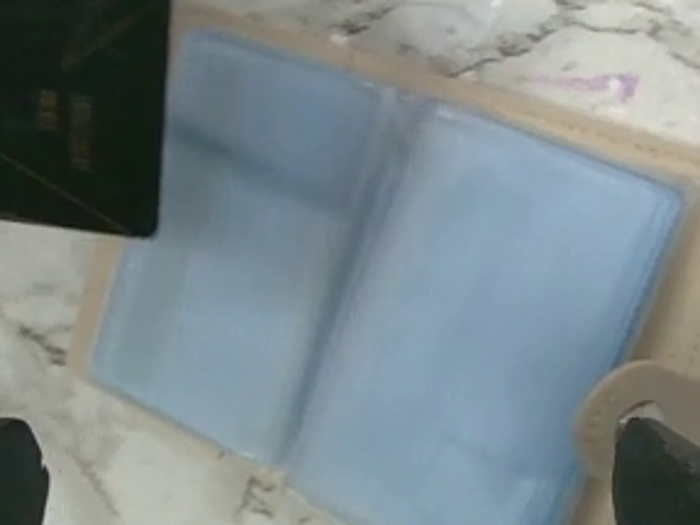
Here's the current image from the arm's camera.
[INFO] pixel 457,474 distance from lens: 22.3 cm
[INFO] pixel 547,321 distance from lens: 21.5 cm
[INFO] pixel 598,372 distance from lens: 20.9 cm
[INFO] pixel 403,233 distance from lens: 23.4 cm
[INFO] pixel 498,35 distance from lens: 23.5 cm
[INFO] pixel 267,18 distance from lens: 26.7 cm
